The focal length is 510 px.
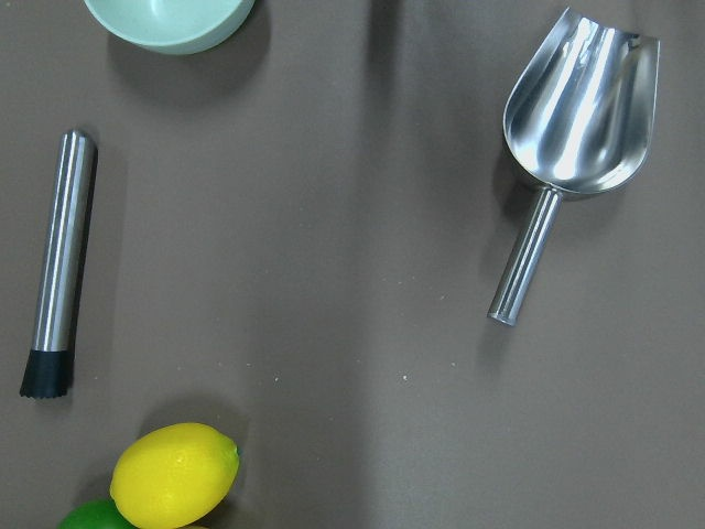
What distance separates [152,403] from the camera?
39.6cm

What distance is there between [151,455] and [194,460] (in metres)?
0.029

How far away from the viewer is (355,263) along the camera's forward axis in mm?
386

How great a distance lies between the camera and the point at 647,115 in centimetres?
34.5

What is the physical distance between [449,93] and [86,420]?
38.0 centimetres

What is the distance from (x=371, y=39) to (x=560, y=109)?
0.151 meters

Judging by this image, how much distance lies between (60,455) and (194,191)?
235 mm

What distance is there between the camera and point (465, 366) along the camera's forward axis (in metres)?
0.375

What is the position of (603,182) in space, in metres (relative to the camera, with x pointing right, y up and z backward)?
(0.166, 0.054, -0.340)

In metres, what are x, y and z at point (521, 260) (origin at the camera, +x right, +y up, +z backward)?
(0.107, 0.001, -0.324)

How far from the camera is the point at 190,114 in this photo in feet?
1.330

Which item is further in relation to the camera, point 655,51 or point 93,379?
point 93,379

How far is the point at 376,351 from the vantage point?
382mm

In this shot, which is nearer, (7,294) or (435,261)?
(435,261)

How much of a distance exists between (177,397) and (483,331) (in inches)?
9.38

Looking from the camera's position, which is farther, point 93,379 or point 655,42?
point 93,379

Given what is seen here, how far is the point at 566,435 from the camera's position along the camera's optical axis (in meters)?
0.366

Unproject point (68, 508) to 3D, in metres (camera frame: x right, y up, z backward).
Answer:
(-0.224, -0.193, -0.399)

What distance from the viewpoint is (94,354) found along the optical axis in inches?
15.86

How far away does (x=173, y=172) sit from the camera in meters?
0.404

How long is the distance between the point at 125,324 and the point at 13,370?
10.1 cm
